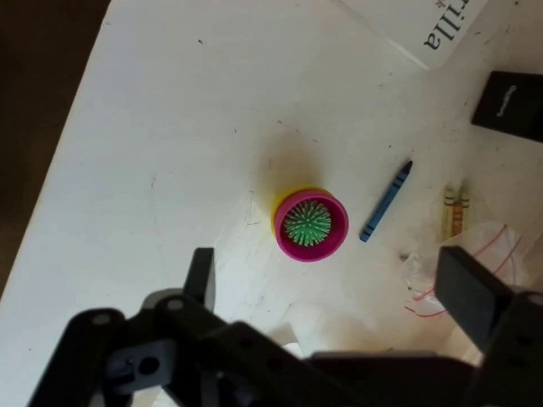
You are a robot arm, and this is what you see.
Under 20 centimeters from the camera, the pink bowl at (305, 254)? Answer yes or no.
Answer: no
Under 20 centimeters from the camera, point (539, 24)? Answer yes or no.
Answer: no
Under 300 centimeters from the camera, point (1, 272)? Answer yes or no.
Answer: yes
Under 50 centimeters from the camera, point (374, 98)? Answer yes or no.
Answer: yes
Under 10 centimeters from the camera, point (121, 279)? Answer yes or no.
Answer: no
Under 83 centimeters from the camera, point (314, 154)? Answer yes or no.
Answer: yes
